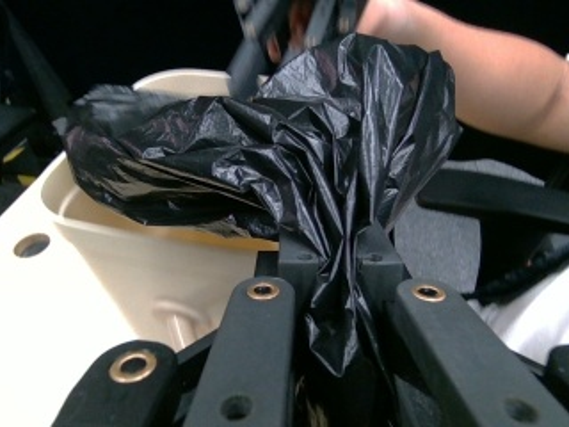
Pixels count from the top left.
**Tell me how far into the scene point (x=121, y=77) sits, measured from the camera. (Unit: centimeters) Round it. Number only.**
154

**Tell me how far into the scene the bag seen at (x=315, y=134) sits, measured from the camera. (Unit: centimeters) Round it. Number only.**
11

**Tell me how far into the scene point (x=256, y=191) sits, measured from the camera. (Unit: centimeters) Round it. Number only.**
11

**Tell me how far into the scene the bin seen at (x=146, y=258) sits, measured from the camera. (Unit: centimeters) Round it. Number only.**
19

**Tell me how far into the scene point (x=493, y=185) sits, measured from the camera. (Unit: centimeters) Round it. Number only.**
56

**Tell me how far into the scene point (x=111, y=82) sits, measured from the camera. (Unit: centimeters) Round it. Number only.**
157

